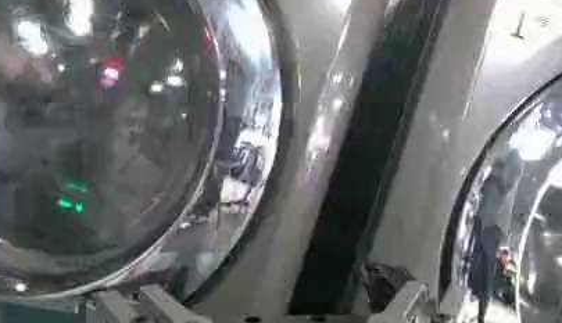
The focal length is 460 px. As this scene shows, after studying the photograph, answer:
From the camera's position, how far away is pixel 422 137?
56.2 centimetres

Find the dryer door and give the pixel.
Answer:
(29, 97)

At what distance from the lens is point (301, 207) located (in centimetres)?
59.2

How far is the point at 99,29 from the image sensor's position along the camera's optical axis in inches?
22.23

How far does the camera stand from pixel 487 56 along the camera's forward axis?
0.562 metres

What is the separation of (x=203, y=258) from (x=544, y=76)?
1.539 ft

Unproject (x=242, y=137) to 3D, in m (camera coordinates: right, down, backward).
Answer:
(-0.048, -0.029, -0.560)

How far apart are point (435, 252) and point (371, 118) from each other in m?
0.186

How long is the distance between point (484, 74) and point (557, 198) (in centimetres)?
20.6

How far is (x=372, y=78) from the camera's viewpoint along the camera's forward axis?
0.616 meters

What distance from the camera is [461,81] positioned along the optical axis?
562 millimetres

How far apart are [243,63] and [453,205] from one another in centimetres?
30.4

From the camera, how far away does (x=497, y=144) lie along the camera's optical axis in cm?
56.3

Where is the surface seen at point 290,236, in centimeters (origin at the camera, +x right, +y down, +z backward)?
(1.2, 9.6, -59.4)

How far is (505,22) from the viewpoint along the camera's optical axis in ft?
1.838
